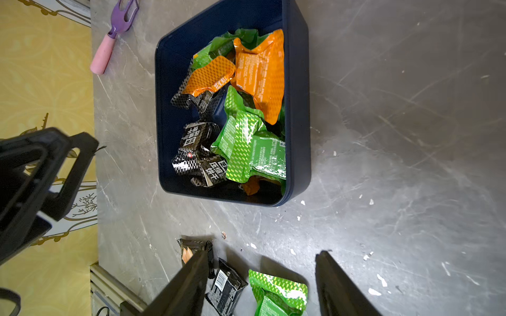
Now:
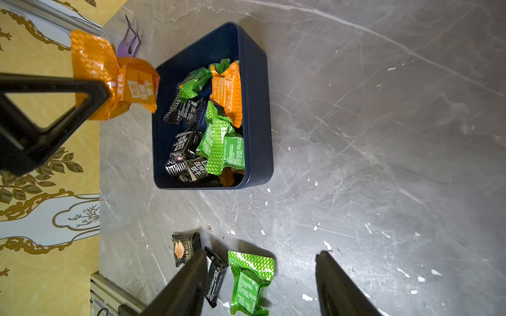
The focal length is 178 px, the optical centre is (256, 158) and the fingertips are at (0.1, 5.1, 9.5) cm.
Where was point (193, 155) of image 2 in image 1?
[207, 153]
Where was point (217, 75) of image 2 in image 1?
[245, 52]
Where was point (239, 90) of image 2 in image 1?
[278, 73]
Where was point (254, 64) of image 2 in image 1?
[299, 38]
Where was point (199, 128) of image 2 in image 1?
[214, 118]
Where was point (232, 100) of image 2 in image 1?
[265, 86]
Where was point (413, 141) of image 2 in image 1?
out of view
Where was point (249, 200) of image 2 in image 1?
[276, 212]
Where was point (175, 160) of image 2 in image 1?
[185, 156]
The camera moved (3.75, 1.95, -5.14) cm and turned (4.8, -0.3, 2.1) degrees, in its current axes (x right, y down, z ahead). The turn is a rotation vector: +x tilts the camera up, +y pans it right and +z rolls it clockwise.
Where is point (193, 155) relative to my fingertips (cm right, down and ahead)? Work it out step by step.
Same point in image 1: (207, 153)
Lens distortion: small
Without the rotation = (207, 153) rotated by (-4.8, 0.3, -2.1) degrees = (208, 170)
Parallax in x = 208 - 193 = 15 px
Pixels from centre = 208 - 256 = -48 px
Depth = (focal length * move right - pixels from centre * move ahead) / parallax = (178 * 3.75 - (-48) * (-5.14)) / 15 = (667.5 - 246.72) / 15 = 420.78 / 15 = 28.1 cm
Right of the camera ~ -10.1 cm
Down from the camera ~ -0.5 cm
From the fingertips = (right, down, depth) - fingertips = (-10.1, -0.5, 28.1) - (0.1, 5.1, 9.5) = (-10.2, -5.6, 18.6) cm
Between the fingers? no
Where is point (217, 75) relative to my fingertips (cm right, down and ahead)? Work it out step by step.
Same point in image 1: (245, 52)
Lens distortion: small
Without the rotation = (245, 52) rotated by (-4.8, 0.3, -2.1) degrees = (243, 72)
Parallax in x = 243 - 217 = 26 px
Pixels from centre = 243 - 256 = -13 px
Depth = (focal length * move right - pixels from centre * move ahead) / parallax = (178 * 3.75 - (-13) * (-5.14)) / 26 = (667.5 - 66.82) / 26 = 600.68 / 26 = 23.1 cm
Right of the camera ~ -5.1 cm
Down from the camera ~ -10.1 cm
From the fingertips = (right, down, depth) - fingertips = (-5.1, -10.1, 23.1) - (0.1, 5.1, 9.5) = (-5.2, -15.2, 13.6) cm
Between the fingers? no
